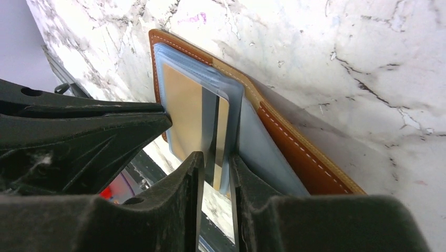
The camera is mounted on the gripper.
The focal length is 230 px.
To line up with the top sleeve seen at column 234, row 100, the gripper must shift right.
